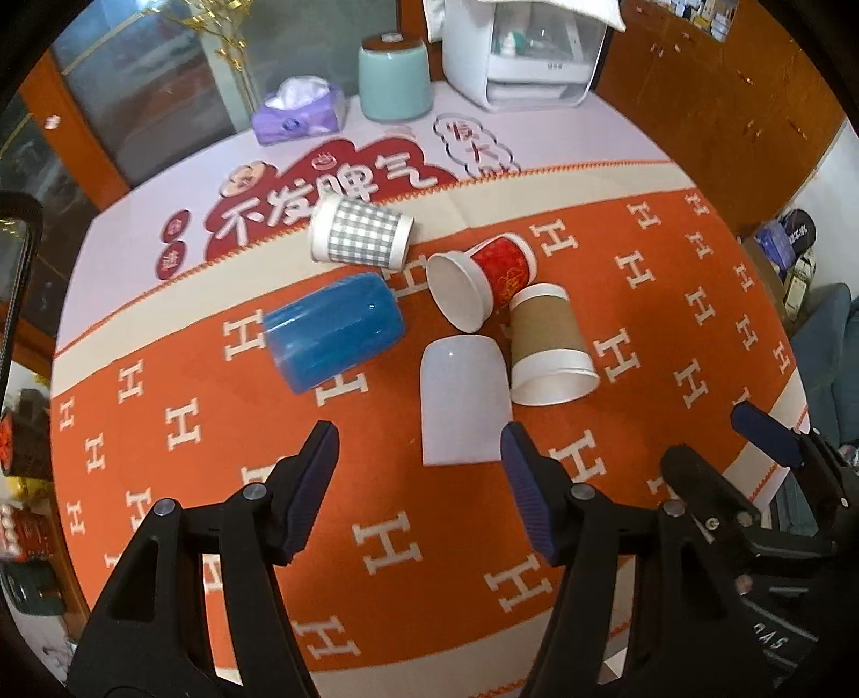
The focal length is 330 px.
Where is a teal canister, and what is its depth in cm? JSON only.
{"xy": [395, 91], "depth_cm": 38.6}
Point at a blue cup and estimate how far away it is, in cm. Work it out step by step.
Location: (335, 328)
Edge pixels: (273, 358), (394, 298)
Apparent size = sqrt((394 - 273)**2 + (358 - 298)**2) = 135 px
True size ~ 10.4 cm
Depth = focal length * true size / apparent size = 330 * 10.4 / 135 = 25.4 cm
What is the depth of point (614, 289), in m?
0.32
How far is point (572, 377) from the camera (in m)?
0.25
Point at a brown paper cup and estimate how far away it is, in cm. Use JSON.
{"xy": [553, 364], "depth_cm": 21.9}
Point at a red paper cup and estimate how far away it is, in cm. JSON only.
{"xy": [475, 282], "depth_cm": 24.4}
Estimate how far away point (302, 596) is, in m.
0.21
